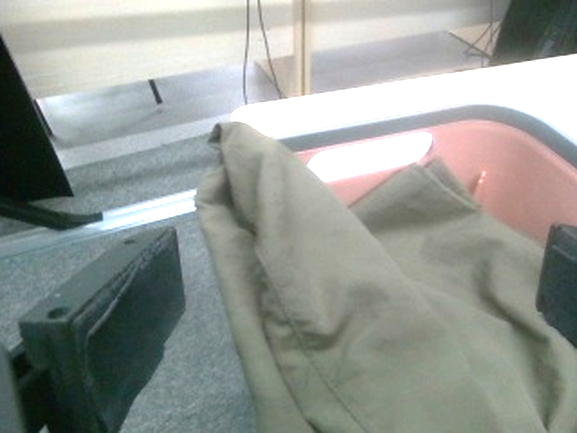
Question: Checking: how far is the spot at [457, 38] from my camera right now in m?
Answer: 2.15 m.

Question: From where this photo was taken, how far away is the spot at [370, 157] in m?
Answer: 0.23 m.

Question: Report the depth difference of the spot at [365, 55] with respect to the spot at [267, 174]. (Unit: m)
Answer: 1.84 m.

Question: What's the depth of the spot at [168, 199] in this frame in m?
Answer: 1.24 m.

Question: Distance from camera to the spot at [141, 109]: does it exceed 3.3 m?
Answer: No.

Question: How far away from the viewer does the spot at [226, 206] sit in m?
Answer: 0.16 m.

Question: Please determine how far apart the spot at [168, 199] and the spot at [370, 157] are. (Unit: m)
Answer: 1.09 m.

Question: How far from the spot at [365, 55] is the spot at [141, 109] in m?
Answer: 1.13 m.

